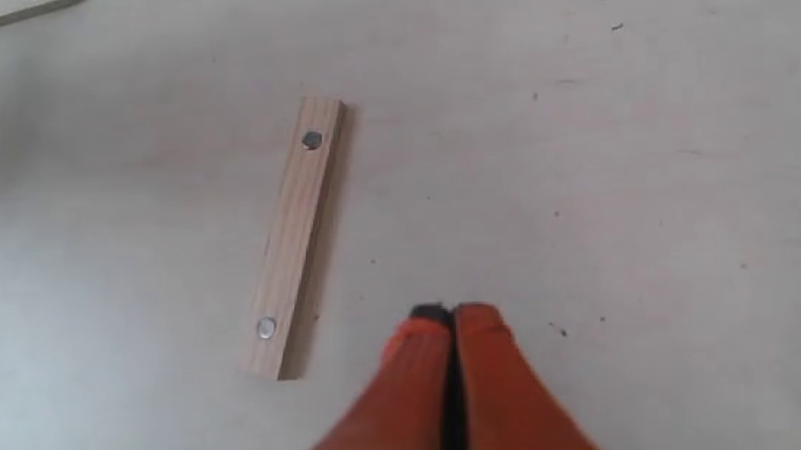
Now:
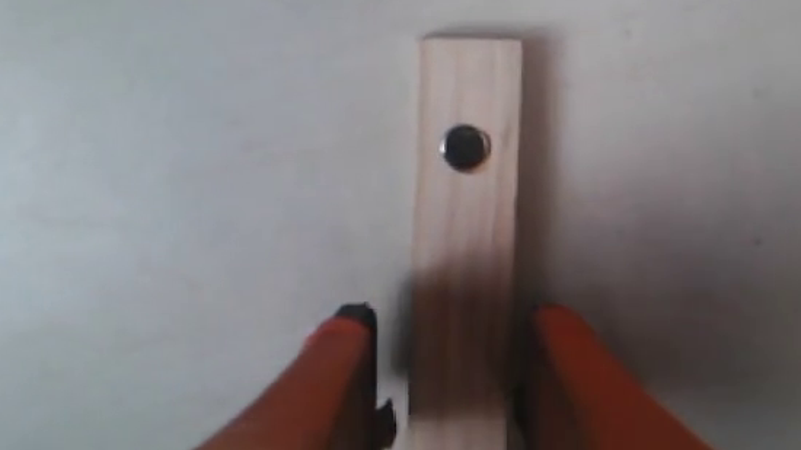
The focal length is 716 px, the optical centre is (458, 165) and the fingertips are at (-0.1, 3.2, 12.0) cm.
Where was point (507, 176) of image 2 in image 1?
[323, 158]
